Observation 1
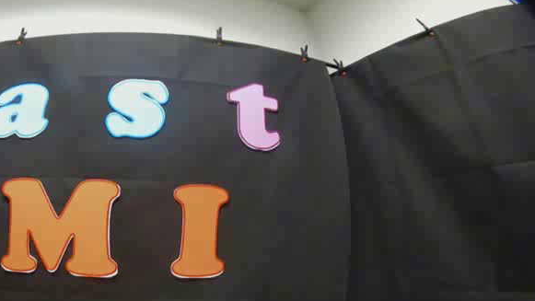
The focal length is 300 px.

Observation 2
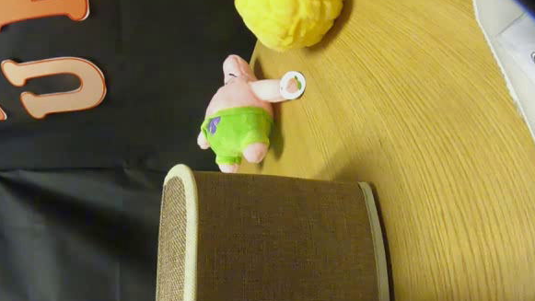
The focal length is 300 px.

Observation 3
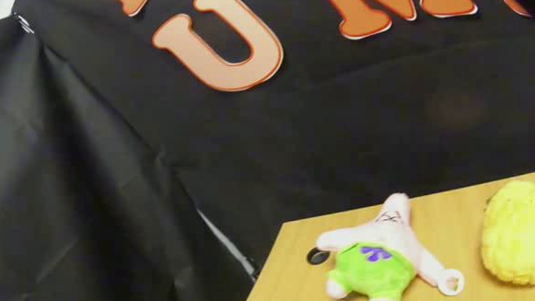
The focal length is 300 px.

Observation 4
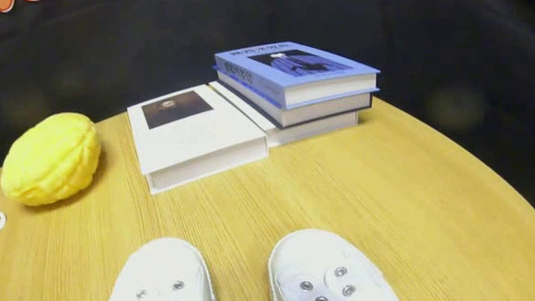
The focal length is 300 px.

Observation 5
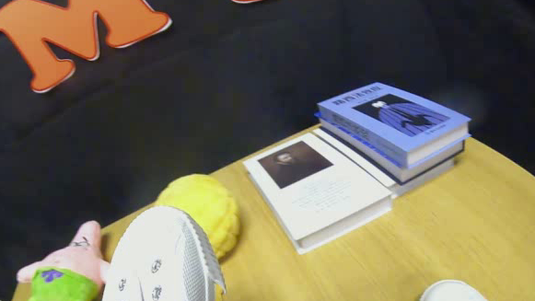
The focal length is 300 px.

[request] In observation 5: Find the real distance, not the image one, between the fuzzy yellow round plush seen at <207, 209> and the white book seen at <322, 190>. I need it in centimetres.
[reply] approximately 17.9 centimeters
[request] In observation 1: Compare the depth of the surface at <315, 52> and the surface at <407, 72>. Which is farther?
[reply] the surface at <315, 52>
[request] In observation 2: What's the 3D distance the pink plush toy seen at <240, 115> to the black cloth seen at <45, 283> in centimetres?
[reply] approximately 89.4 centimeters
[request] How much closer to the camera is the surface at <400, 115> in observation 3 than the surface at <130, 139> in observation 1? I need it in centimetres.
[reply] 21.4 centimeters
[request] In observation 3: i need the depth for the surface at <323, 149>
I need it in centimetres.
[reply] approximately 76.8 centimeters
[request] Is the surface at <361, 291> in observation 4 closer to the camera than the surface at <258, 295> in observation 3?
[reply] yes
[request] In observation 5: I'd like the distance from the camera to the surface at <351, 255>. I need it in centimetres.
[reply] approximately 36.9 centimeters
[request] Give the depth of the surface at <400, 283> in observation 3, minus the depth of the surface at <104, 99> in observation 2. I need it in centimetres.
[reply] -45.9 centimeters
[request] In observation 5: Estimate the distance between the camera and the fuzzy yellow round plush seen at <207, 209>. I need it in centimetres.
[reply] approximately 40.4 centimeters
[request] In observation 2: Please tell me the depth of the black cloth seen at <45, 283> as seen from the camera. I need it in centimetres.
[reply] approximately 69.6 centimeters
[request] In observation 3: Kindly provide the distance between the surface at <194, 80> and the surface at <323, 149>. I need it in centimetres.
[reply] approximately 39.3 centimeters
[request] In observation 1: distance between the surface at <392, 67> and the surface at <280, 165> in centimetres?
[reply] approximately 73.9 centimeters
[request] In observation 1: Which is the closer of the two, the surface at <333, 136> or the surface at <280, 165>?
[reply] the surface at <280, 165>
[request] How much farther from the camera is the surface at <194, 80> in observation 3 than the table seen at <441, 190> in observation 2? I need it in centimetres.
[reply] 60.4 centimeters
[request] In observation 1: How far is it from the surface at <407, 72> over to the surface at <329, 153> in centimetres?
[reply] approximately 54.8 centimeters
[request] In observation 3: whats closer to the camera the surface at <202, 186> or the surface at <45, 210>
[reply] the surface at <45, 210>
